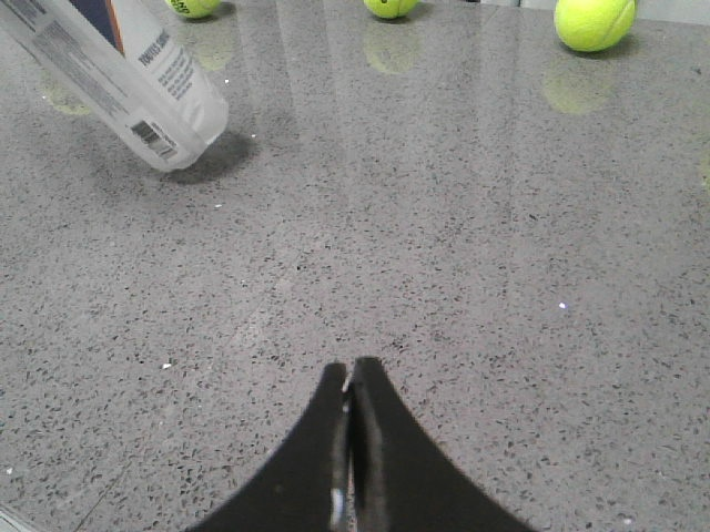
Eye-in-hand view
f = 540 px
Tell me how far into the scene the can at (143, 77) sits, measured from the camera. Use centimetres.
33.8 cm
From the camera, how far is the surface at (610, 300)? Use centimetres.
29.4 cm
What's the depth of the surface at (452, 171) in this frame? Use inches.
15.3 in
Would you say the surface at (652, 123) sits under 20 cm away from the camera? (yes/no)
No
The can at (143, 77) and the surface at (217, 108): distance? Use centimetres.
5.3 cm
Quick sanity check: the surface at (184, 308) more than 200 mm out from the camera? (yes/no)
Yes
